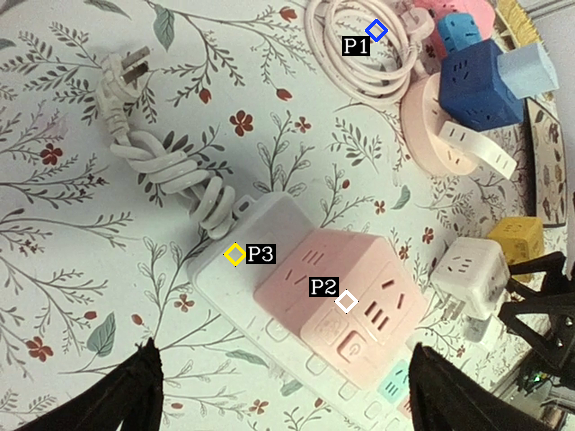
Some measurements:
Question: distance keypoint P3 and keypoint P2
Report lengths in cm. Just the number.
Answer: 6.8

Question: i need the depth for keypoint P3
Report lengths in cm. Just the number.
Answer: 16.6

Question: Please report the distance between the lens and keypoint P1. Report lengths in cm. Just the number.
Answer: 24.9

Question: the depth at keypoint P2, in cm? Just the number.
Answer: 12.6

